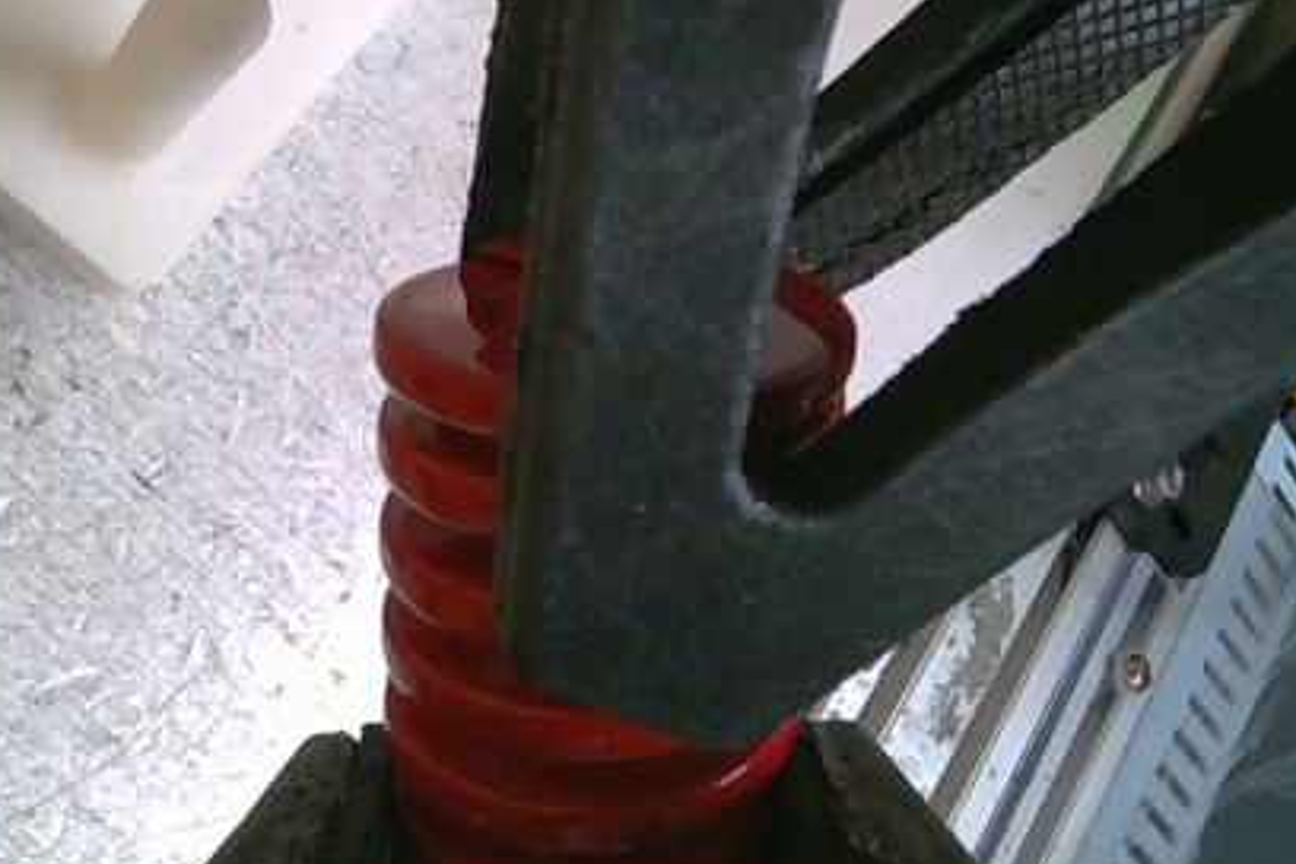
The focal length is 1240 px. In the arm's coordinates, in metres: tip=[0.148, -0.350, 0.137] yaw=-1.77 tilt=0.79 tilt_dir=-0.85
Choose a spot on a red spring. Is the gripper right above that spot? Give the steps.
Red spring: pixel (579, 859)
Where the gripper would land: (598, 800)
Error right in the image ~ -0.009 m
Error up in the image ~ -0.001 m
Image right, in the arm's axes = (cos(yaw), sin(yaw)) = (cos(-1.77), sin(-1.77)) = (-0.198, -0.980)
Image up, in the arm's axes = (-sin(yaw), cos(yaw)) = (0.980, -0.198)
Move = error right * image right + error up * image up = -0.009 * (-0.198, -0.980) + (-0.001) * (0.980, -0.198) = (0.001, 0.009) m
Target = tip + move = (0.148, -0.350) + (0.001, 0.009) = (0.149, -0.341) m
Distance to move = sqrt(0.001**2 + 0.009**2) = 0.009 m
Lined up (within 0.02 m)? 0.009 < 0.02, so yes
